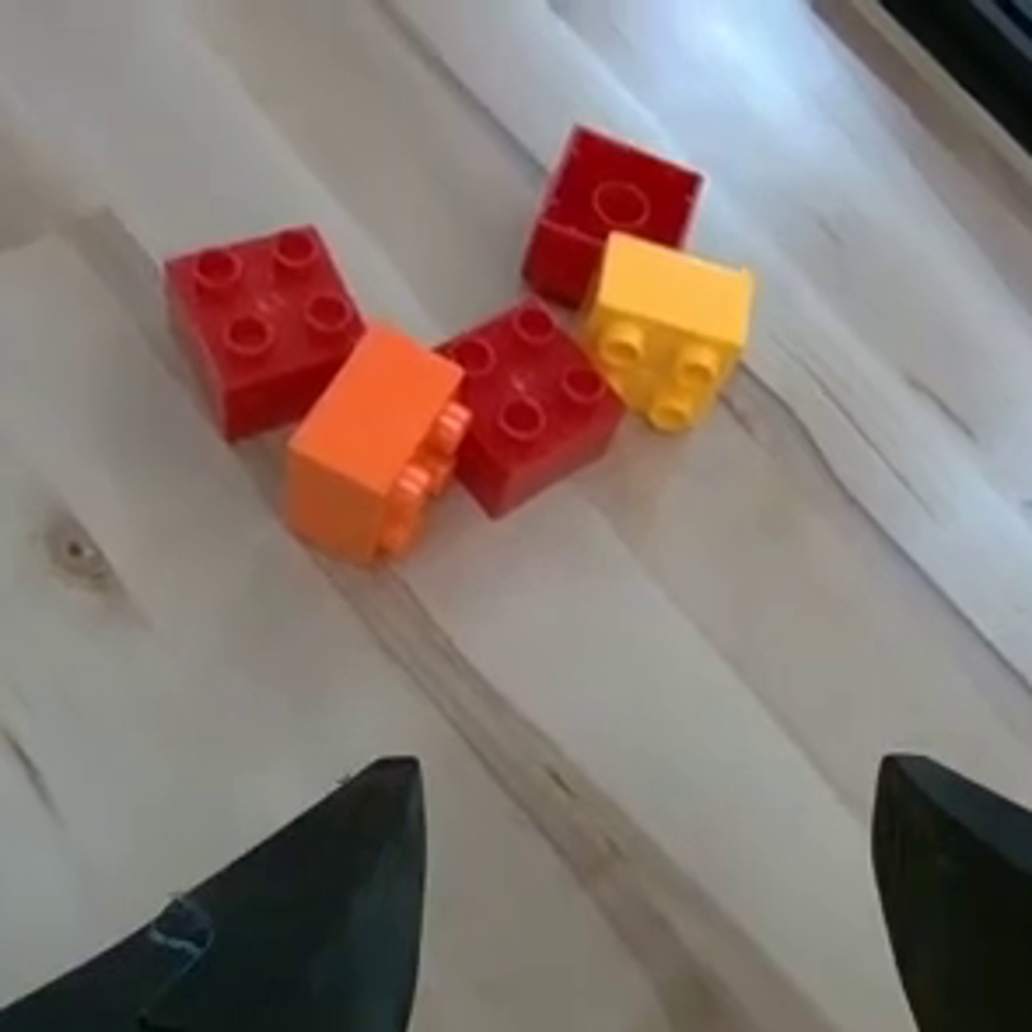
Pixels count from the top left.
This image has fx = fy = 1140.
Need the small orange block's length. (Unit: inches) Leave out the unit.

1.7

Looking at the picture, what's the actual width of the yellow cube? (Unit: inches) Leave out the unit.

1.2

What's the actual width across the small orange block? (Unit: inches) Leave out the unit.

1.0

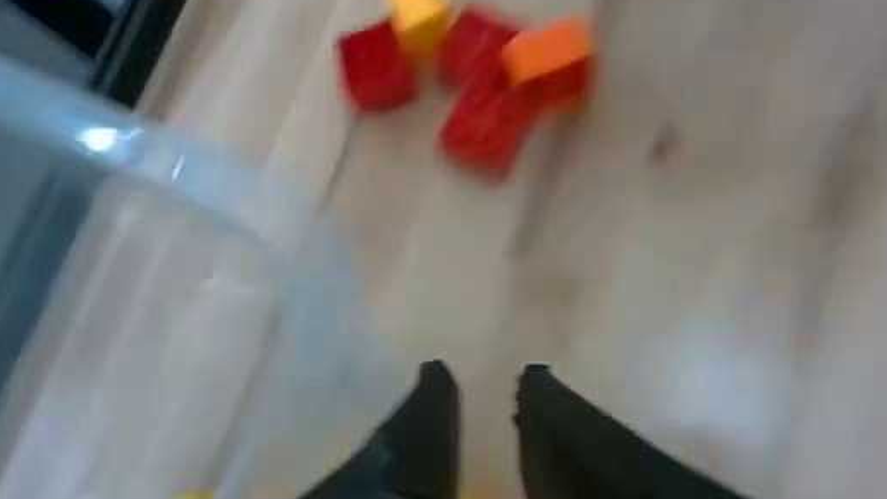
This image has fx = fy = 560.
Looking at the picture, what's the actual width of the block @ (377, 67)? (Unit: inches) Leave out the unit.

1.3

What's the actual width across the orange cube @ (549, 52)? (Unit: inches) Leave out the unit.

1.3

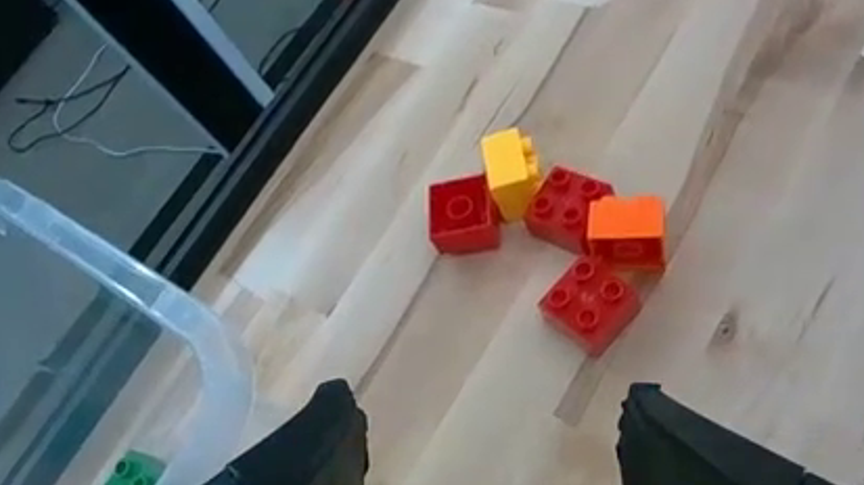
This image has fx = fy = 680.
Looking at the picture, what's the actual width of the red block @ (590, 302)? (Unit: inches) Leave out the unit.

1.4

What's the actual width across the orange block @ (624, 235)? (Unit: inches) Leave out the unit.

1.2

